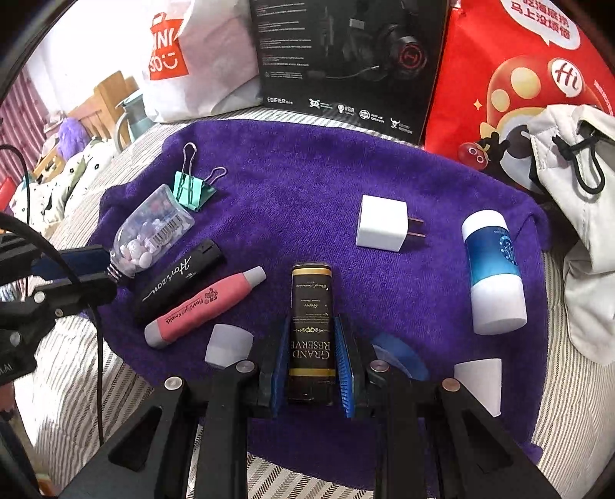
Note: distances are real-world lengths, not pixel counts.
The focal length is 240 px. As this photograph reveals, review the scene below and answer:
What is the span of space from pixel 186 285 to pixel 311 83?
24.6 cm

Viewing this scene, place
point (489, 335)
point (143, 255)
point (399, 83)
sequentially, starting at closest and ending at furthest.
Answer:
point (489, 335), point (143, 255), point (399, 83)

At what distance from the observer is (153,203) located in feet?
0.449

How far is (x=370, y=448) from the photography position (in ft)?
0.293

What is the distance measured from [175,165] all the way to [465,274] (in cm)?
25.9

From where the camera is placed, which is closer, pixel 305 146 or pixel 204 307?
pixel 204 307

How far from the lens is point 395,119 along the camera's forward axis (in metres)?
0.207

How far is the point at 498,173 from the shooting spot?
6.42 inches

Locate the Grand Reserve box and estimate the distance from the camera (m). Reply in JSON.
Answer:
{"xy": [310, 323], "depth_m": 0.117}

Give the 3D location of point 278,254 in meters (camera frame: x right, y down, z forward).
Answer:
(-0.022, -0.005, 0.152)

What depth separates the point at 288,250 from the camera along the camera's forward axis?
15.3 cm

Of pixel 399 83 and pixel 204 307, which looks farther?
pixel 399 83

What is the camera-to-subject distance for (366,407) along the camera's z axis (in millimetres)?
64

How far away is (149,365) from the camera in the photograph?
0.109 meters

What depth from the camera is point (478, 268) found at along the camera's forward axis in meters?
0.115

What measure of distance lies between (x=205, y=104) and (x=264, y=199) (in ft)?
0.690

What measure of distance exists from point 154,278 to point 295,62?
262 millimetres

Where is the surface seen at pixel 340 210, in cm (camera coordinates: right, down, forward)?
(2.0, -3.7, 16.7)
